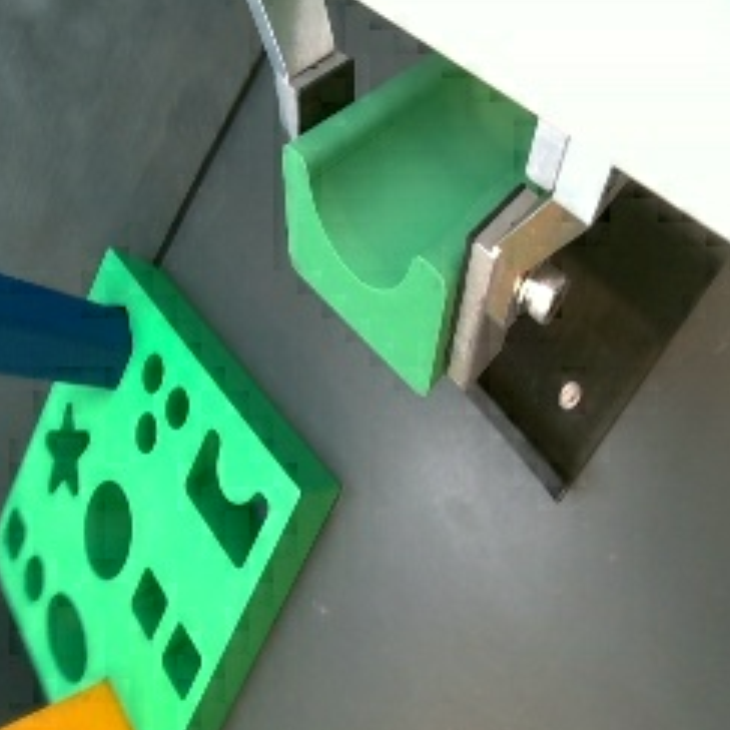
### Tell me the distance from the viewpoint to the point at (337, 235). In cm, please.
Around 14.1 cm.

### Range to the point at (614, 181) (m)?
It's 0.091 m away.

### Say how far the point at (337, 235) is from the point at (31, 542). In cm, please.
Just about 37.6 cm.

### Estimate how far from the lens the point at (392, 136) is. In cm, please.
Roughly 15.5 cm.

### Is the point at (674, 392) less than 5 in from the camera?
no

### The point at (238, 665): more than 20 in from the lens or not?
no

